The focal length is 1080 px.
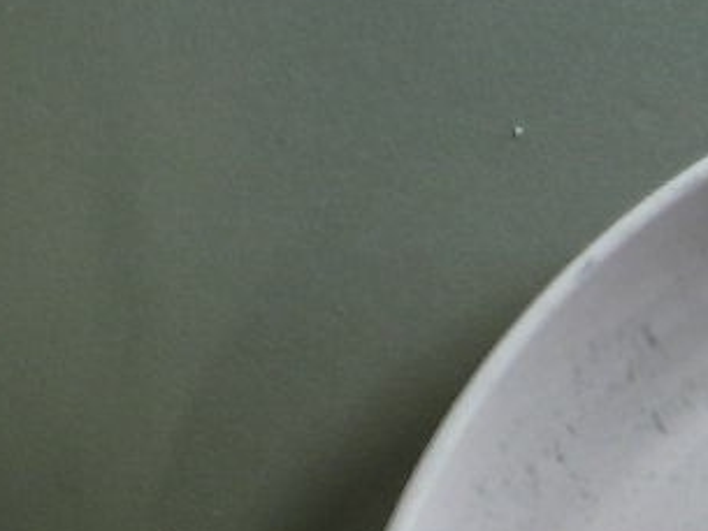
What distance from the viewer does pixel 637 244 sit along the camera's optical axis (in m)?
0.153

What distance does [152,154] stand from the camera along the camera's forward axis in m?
0.168

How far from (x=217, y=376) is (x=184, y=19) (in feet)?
0.187

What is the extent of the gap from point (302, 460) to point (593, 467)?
0.043 m

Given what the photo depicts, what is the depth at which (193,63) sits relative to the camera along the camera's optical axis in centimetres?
17.1

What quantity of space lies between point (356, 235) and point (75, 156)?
0.046 m

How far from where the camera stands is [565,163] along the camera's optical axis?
0.179 metres

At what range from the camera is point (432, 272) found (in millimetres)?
174

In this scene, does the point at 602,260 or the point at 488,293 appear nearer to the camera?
the point at 602,260

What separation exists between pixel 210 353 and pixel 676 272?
7.0 centimetres

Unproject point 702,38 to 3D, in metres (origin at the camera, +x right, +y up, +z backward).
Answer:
(0.056, 0.037, -0.185)

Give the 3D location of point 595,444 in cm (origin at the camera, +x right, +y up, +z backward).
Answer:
(3.5, -2.6, -16.2)

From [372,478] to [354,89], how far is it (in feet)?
0.203

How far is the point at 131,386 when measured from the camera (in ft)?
0.541

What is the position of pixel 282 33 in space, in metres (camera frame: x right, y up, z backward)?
(-0.012, 0.037, -0.174)

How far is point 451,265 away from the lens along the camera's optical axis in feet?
0.574

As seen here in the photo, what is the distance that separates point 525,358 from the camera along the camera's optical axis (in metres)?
0.149

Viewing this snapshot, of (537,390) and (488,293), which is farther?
(488,293)

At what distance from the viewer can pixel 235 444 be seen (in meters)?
0.167

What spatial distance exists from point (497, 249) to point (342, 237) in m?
0.025
